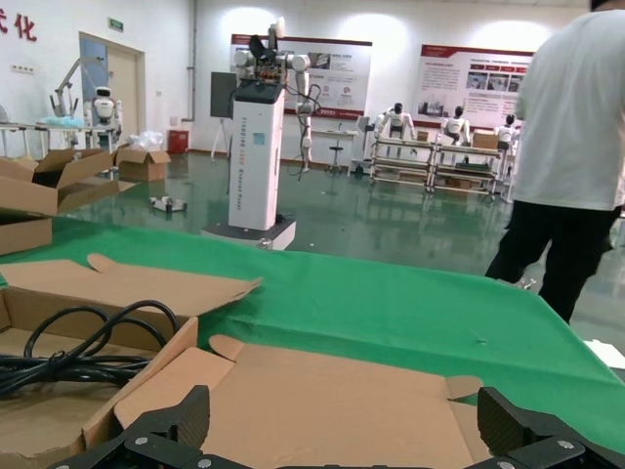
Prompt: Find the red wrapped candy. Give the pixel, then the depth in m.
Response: I can't spot any red wrapped candy.

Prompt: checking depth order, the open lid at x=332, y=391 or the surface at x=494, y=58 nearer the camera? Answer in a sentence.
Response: Out of the open lid at x=332, y=391 and the surface at x=494, y=58, closest to the camera is the open lid at x=332, y=391.

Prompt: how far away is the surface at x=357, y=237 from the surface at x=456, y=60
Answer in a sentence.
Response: A straight line from the surface at x=456, y=60 to the surface at x=357, y=237 would be 4.30m long.

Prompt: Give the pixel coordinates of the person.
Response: x=571, y=148

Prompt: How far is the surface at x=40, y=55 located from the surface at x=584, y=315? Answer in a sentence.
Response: The segment joining the surface at x=40, y=55 and the surface at x=584, y=315 has a length of 6.13m.

